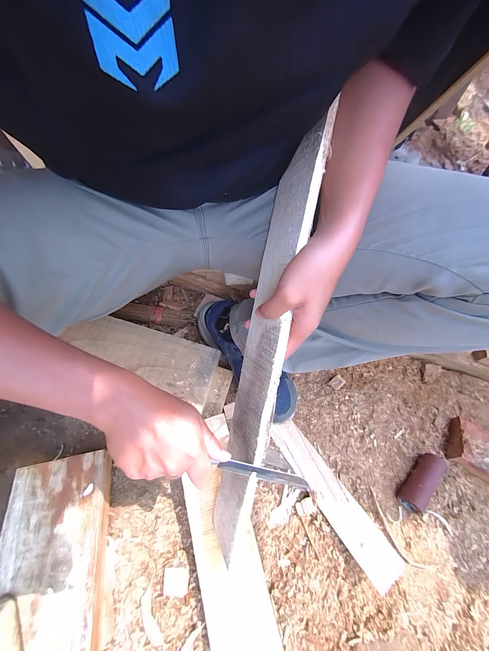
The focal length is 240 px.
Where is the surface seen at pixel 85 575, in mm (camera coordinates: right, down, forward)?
(-199, 314, 303)

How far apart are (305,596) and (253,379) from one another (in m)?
0.341

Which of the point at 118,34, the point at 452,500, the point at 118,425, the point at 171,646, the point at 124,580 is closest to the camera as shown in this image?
the point at 118,34

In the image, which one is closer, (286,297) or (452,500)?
(286,297)

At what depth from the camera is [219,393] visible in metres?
0.478

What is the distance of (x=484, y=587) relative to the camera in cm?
37.4

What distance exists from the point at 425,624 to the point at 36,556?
552 mm

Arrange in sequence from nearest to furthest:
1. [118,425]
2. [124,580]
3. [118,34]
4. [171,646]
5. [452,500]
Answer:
[118,34], [118,425], [171,646], [124,580], [452,500]

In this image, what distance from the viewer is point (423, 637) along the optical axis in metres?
0.347

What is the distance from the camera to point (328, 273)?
0.750ft

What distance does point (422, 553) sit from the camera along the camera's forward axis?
1.302 ft

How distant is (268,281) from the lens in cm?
30.6

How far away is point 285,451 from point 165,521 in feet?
0.782

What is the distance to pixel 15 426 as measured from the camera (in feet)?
1.521

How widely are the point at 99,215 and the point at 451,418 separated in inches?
29.03

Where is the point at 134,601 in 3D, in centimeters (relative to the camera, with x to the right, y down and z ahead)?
(-16.7, 42.0, 36.7)

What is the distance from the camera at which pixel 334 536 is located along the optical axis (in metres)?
0.385

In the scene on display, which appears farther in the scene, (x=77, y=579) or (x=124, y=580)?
(x=124, y=580)

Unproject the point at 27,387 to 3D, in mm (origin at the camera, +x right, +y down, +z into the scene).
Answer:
(-179, 51, 199)

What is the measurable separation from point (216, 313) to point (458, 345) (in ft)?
1.199

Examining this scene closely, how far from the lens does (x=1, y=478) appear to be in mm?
425

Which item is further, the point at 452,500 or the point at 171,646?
the point at 452,500

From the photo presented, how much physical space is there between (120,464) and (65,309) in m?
0.186
